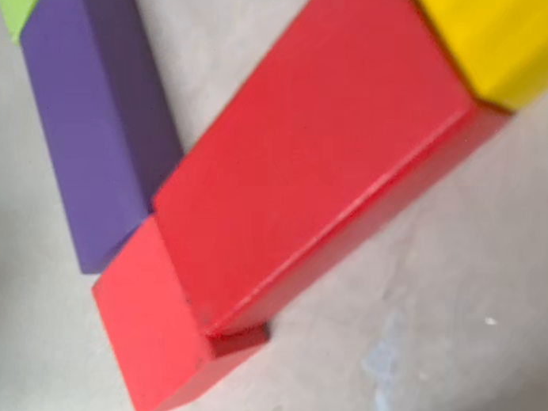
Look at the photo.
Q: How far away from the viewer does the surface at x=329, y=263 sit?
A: The camera is 91 millimetres from the surface at x=329, y=263.
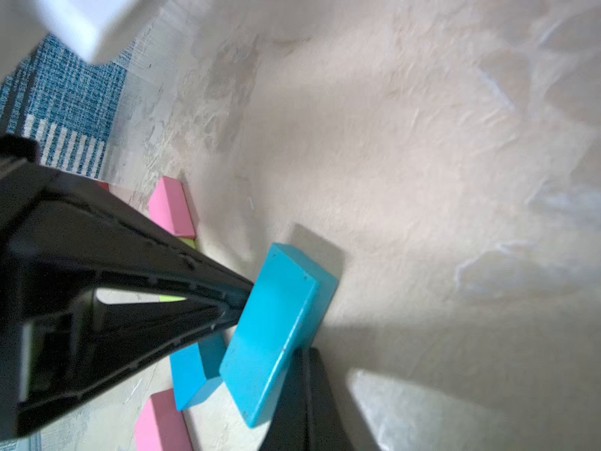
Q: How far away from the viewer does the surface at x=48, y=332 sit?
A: The camera is 81 millimetres from the surface at x=48, y=332.
